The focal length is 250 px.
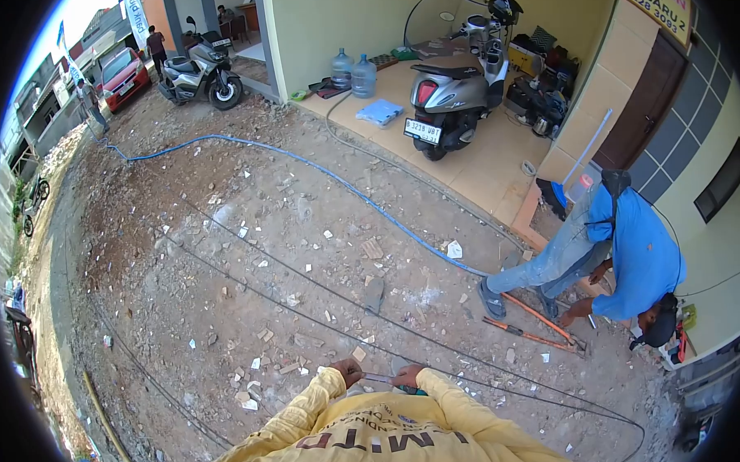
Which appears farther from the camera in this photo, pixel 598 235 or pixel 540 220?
pixel 540 220

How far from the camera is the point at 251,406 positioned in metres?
1.060

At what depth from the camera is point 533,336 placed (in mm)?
1227

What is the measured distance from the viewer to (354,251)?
1600mm

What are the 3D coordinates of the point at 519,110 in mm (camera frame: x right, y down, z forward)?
(1616, -1311, 2183)

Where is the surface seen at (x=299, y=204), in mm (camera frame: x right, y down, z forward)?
(-511, -192, 1794)

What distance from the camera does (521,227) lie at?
159.4 centimetres

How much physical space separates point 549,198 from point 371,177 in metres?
1.499

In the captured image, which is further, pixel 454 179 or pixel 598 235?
pixel 454 179

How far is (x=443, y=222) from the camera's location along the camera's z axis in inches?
65.91

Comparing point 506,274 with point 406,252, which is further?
point 406,252

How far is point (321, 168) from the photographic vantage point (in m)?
1.963

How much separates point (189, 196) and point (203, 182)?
0.594 ft

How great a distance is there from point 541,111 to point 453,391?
106.99 inches

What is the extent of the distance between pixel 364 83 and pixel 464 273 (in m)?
1.991

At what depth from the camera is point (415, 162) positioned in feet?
6.282

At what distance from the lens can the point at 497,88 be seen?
1.832 m

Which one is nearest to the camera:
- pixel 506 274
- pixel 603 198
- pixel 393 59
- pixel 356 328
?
pixel 603 198

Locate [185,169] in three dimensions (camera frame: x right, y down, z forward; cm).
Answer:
(-191.1, -62.5, 205.5)

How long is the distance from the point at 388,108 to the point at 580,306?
7.140 ft

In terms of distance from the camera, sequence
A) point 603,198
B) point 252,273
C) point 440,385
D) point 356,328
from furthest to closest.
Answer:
point 252,273 > point 356,328 > point 603,198 > point 440,385

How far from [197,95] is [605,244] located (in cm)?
415.8

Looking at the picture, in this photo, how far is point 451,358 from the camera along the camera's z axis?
4.081 feet
